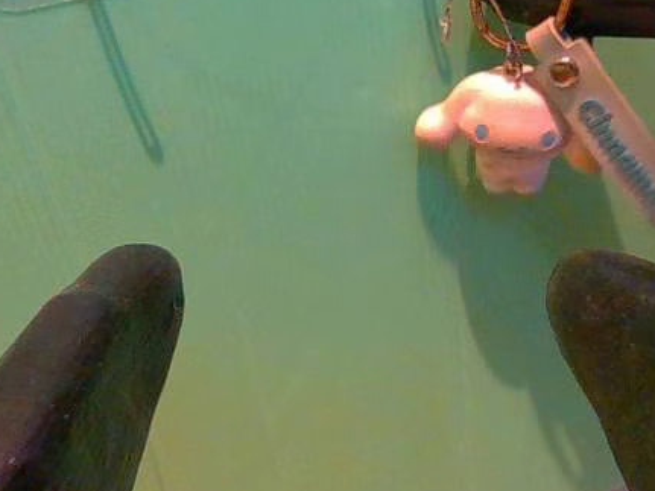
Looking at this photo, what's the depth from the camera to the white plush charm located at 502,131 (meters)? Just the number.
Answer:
0.181
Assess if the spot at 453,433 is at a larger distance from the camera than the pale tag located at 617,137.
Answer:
yes
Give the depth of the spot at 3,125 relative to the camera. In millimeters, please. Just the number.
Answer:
159
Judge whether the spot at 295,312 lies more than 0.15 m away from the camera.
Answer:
yes
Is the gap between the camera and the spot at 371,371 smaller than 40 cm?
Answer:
yes
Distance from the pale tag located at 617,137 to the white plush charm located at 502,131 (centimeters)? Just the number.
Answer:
3.1
